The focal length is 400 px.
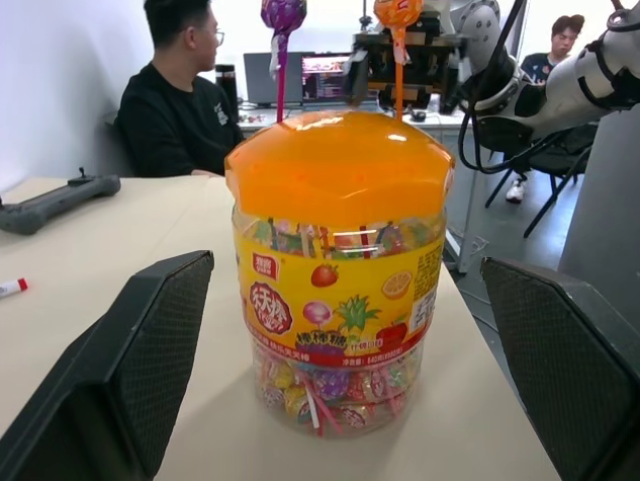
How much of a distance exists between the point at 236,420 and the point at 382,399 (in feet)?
0.360

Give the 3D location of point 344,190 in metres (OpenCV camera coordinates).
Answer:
(0.011, -0.023, 0.183)

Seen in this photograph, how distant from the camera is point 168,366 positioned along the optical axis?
73 millimetres

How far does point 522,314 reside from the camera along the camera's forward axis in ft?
0.277

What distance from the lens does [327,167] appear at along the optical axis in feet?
0.617

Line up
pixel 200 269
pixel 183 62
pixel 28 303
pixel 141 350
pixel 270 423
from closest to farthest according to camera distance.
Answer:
1. pixel 141 350
2. pixel 200 269
3. pixel 270 423
4. pixel 28 303
5. pixel 183 62

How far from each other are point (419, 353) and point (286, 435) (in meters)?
0.109

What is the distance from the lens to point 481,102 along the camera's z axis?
42.5 cm

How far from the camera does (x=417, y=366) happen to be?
279 millimetres

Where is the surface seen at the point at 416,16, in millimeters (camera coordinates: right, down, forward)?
(59, -138, 244)

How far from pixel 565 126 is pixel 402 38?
0.843 feet

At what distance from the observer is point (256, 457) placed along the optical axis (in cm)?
26.5

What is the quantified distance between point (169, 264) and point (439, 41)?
28.2cm

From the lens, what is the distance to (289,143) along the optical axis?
207mm

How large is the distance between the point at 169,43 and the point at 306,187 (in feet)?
3.475

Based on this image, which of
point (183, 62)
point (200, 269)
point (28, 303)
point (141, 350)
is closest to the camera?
point (141, 350)

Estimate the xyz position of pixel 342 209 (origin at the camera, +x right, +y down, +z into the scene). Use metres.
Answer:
(0.010, -0.015, 0.185)

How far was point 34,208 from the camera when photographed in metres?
0.587

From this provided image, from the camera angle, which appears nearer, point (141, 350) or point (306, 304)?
point (141, 350)

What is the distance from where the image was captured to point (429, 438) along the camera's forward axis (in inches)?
10.78

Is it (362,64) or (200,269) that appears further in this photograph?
(362,64)

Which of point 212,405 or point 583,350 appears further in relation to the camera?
point 212,405
